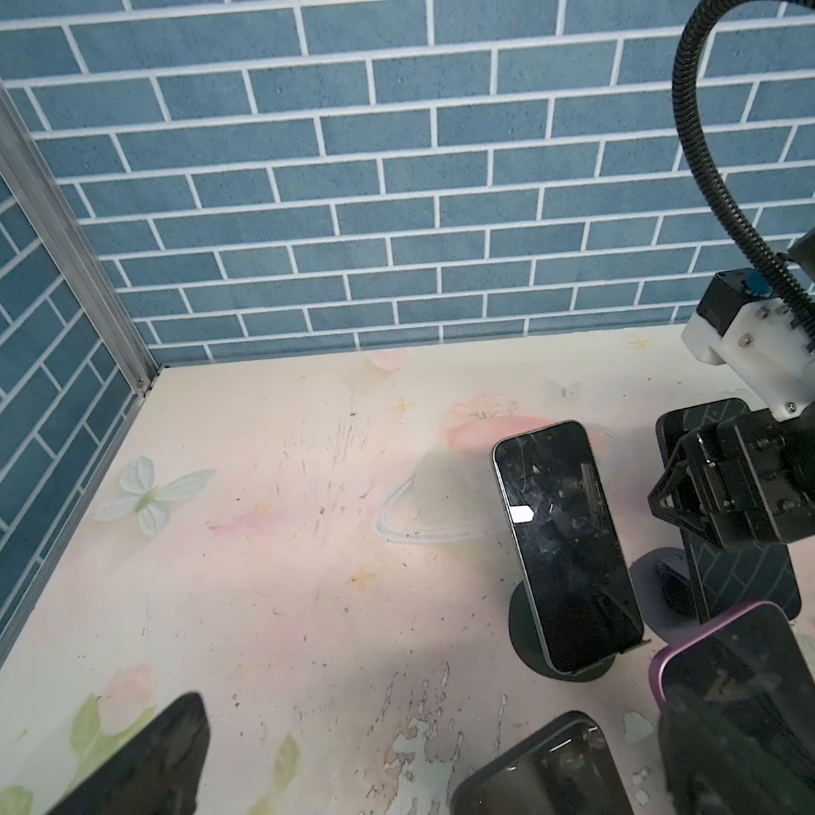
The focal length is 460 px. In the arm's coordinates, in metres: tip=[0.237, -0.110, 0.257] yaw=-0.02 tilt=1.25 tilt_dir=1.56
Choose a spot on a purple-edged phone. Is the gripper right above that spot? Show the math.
Purple-edged phone: pixel (712, 663)
Spot straight below the gripper: below the image
Offset right in the image ≈ 0.125 m
Offset up in the image ≈ 0.048 m
Image right, in the arm's axes = (cos(yaw), sin(yaw)) = (cos(-0.02), sin(-0.02)) = (1.000, -0.020)
Image up, in the arm's axes = (-sin(yaw), cos(yaw)) = (0.020, 1.000)
Move = offset right · image right + offset up · image up = 0.125 · (1.000, -0.020) + 0.048 · (0.020, 1.000) = (0.126, 0.045) m
Target = tip + move = (0.237, -0.110) + (0.126, 0.045) = (0.363, -0.065) m
Length of the move = √(0.126² + 0.045²) = 0.134 m
Lined up (within 0.02 m)? 0.134 ≥ 0.02, so no
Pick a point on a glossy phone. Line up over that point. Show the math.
Glossy phone: pixel (561, 557)
Spot straight below the gripper: below the image
Offset right in the image ≈ 0.087 m
Offset up in the image ≈ 0.135 m
Image right, in the arm's axes = (cos(yaw), sin(yaw)) = (cos(-0.02), sin(-0.02)) = (1.000, -0.020)
Image up, in the arm's axes = (-sin(yaw), cos(yaw)) = (0.020, 1.000)
Move = offset right · image right + offset up · image up = 0.087 · (1.000, -0.020) + 0.135 · (0.020, 1.000) = (0.090, 0.133) m
Target = tip + move = (0.237, -0.110) + (0.090, 0.133) = (0.327, 0.023) m
Length of the move = √(0.090² + 0.133²) = 0.161 m
Lined up already (within 0.02 m)? 0.161 ≥ 0.02, so no
